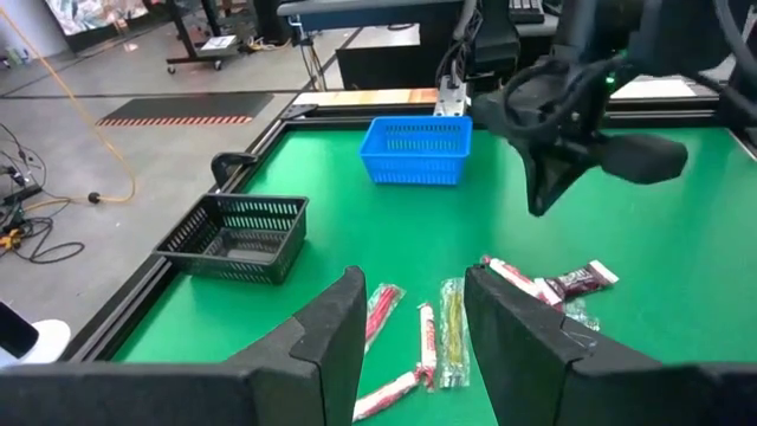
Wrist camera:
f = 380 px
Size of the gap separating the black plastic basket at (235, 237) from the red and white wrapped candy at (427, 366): 15.2 centimetres
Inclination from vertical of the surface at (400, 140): 20°
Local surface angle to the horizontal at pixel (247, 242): 1°
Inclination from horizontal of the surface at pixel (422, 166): 83°
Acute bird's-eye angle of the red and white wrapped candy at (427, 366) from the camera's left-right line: 86°
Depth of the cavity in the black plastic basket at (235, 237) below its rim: 4.8 centimetres
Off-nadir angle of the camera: 50°
